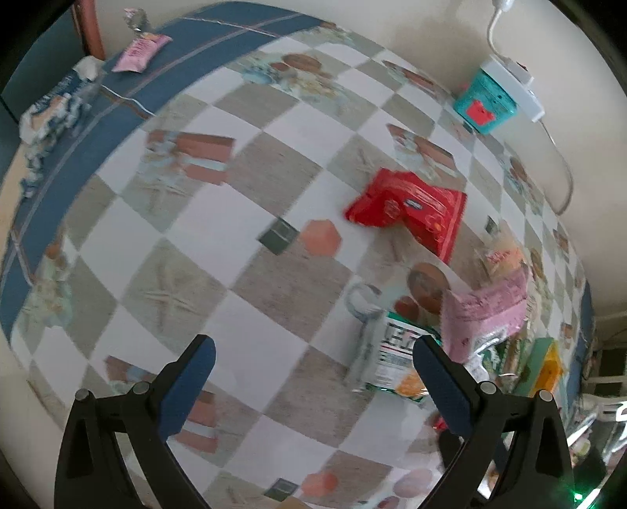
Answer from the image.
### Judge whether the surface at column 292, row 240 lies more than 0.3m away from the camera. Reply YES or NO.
NO.

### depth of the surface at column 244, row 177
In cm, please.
About 17.5cm.

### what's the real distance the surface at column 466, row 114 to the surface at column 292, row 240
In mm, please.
About 350mm.

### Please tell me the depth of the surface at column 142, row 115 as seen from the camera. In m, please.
About 0.164m.

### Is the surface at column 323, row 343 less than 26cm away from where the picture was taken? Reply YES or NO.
YES.

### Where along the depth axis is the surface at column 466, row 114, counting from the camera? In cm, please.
About 26.1cm.

